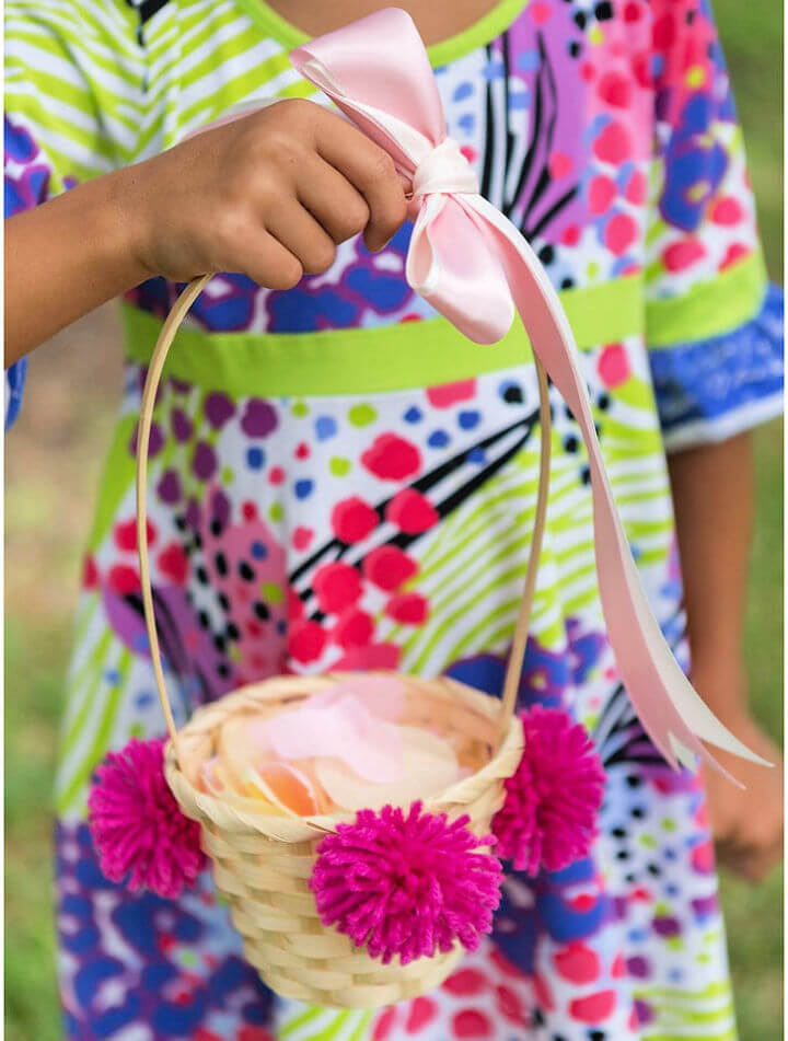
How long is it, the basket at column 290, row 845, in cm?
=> about 27.5 cm
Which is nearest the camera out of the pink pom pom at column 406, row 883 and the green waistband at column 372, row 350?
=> the pink pom pom
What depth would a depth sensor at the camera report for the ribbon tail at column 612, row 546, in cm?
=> about 68.2 cm
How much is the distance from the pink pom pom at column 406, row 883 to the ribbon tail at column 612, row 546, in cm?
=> about 14.7 cm
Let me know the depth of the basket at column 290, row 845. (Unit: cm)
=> about 65.4 cm
